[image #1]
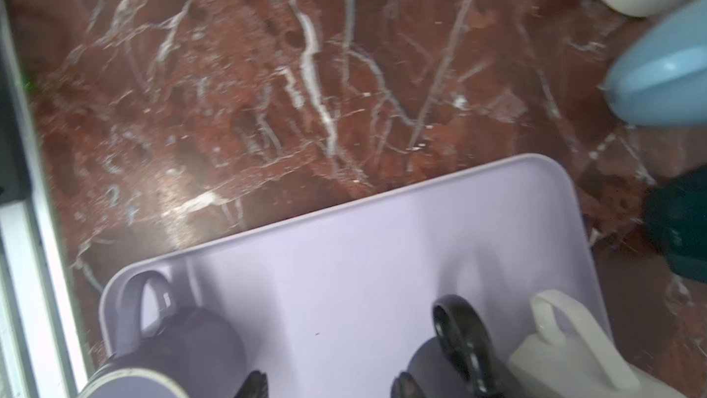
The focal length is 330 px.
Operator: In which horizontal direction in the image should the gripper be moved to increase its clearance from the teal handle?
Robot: left
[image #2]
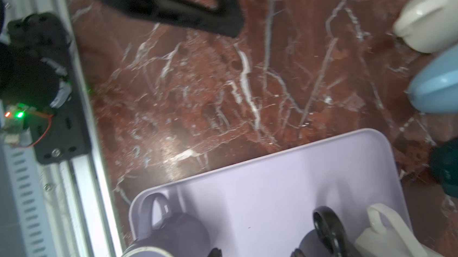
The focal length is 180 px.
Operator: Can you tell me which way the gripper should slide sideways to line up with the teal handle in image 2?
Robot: right
